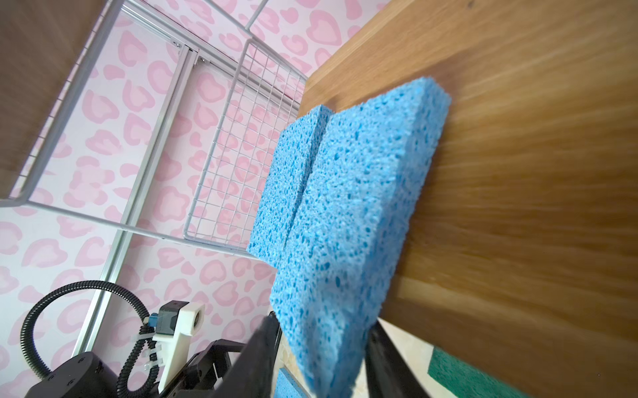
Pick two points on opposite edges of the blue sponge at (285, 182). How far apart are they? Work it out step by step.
Physical size ≈ 12.6 cm
Edge pixels: (258, 257), (312, 109)
Apparent size = √((312 − 258)² + (257 − 109)²) = 158 px
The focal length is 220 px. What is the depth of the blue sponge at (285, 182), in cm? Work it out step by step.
Depth = focal length × physical size / apparent size = 220 × 12.6 / 158 = 17.5 cm
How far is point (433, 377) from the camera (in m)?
0.27
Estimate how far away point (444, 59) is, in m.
0.11
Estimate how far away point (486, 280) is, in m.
0.07
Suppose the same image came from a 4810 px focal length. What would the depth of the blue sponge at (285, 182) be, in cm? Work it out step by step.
Depth = focal length × physical size / apparent size = 4810 × 12.6 / 158 = 383.6 cm
